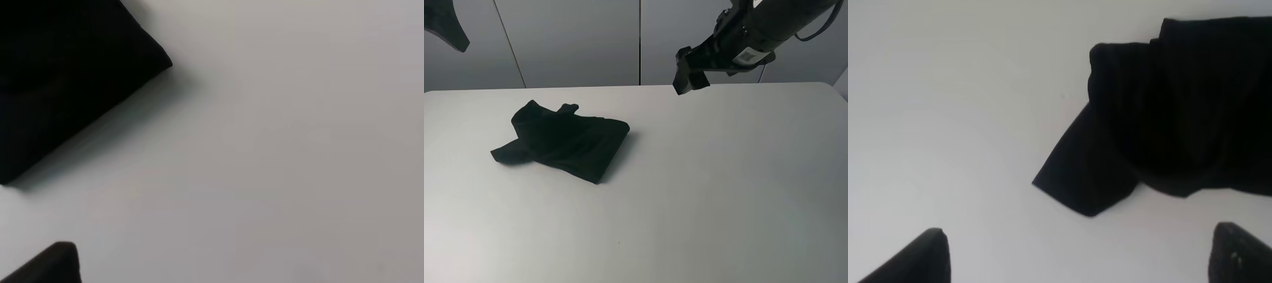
Input: fingers -> the clothes seen at (59, 58): lateral, vertical, depth?
Output: 12.9 cm to the left; 0.8 cm up; 22.1 cm forward
